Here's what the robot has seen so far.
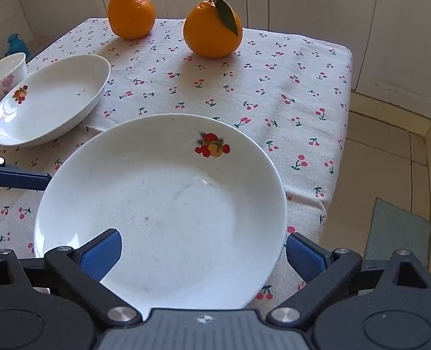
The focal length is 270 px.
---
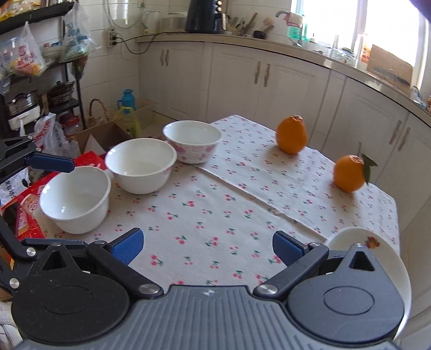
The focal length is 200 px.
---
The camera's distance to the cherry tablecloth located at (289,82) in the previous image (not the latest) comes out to 315 mm.
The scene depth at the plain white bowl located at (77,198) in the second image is 270 mm.
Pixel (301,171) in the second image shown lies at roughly 408 mm from the camera.
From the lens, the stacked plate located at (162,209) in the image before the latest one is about 218 mm away.
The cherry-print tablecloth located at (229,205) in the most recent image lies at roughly 315 mm from the camera.
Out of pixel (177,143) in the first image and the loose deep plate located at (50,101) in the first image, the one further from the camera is the loose deep plate located at (50,101) in the first image.
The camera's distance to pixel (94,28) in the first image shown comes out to 481 mm.
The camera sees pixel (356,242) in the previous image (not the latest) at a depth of 741 mm.
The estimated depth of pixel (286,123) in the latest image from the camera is 427 mm.
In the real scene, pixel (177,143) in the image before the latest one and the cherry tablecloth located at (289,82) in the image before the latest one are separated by 167 mm, point to point.
